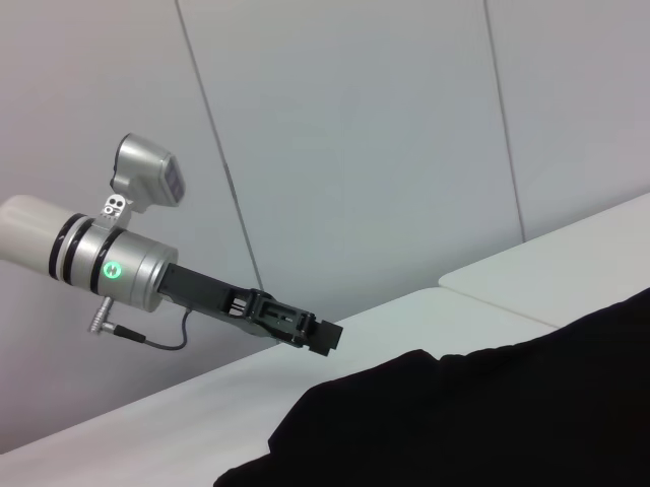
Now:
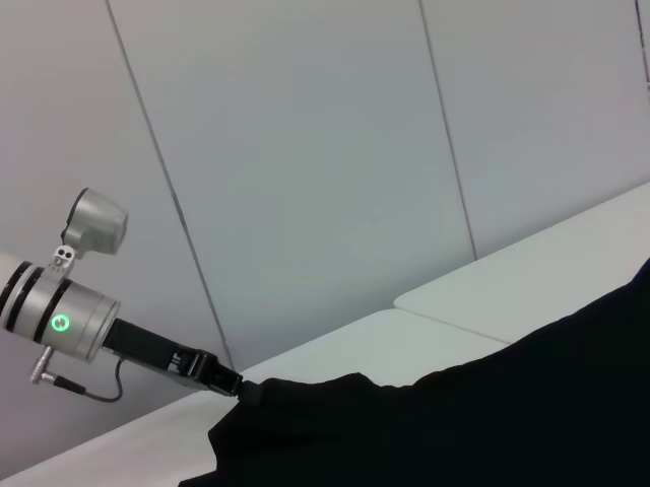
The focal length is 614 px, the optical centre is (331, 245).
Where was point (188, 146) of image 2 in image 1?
[241, 117]
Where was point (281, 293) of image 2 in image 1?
[326, 267]
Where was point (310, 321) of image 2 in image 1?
[353, 295]
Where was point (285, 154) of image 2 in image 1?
[336, 128]
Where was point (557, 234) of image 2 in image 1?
[611, 219]
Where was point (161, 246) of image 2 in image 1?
[212, 215]
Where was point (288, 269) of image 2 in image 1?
[334, 243]
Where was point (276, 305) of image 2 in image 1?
[321, 279]
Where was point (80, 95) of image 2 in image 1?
[138, 63]
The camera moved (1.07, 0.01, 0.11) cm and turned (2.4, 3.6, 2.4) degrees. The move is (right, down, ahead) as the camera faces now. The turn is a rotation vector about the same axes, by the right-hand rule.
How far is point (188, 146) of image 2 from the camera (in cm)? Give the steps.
Same point in image 1: (241, 117)
Lens distortion: small
Corrected for the turn = (241, 117) rotated by (-2.4, -3.6, -2.4) degrees = (197, 147)
Parallax in x = 197 - 188 = 9 px, too small to triangulate
Depth by eye ≈ 76.0 cm
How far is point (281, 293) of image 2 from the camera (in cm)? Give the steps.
Same point in image 1: (326, 267)
Lens distortion: small
Corrected for the turn = (326, 267) rotated by (-2.4, -3.6, -2.4) degrees = (289, 294)
Parallax in x = 289 - 281 = 8 px, too small to triangulate
Depth by eye ≈ 83.8 cm
